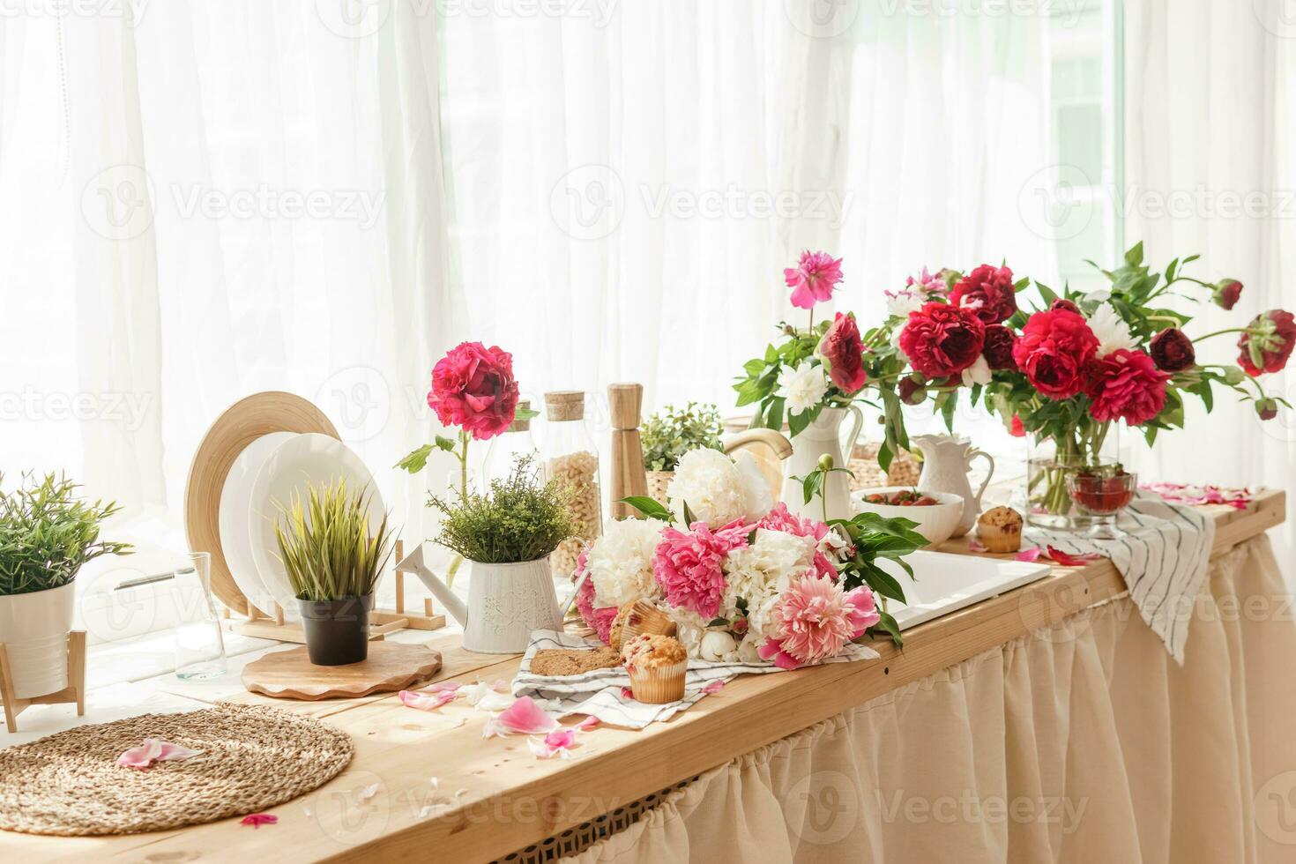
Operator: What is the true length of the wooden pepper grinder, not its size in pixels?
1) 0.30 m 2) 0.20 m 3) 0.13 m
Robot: 2
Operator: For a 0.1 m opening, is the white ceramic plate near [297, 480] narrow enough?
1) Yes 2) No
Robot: 2
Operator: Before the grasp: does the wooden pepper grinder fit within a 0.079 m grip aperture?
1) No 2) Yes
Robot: 2
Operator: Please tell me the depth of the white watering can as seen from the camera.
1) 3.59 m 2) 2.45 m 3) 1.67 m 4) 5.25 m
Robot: 2
